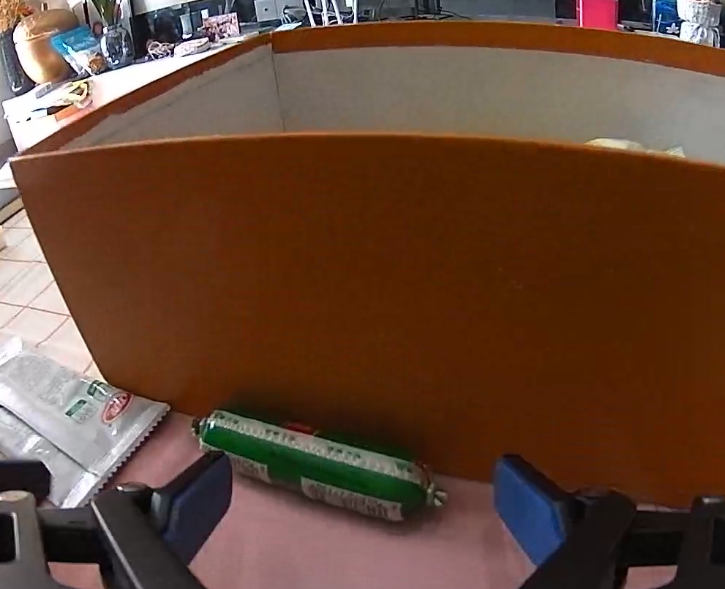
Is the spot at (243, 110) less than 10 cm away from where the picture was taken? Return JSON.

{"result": false}

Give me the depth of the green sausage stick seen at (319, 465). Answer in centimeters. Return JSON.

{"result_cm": 16.5}

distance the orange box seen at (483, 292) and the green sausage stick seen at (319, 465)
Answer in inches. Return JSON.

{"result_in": 3.0}

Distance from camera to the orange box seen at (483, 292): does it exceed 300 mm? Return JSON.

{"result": false}

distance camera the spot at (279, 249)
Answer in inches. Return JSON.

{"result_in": 5.7}

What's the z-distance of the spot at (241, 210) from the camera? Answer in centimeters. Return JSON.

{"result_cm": 14.2}

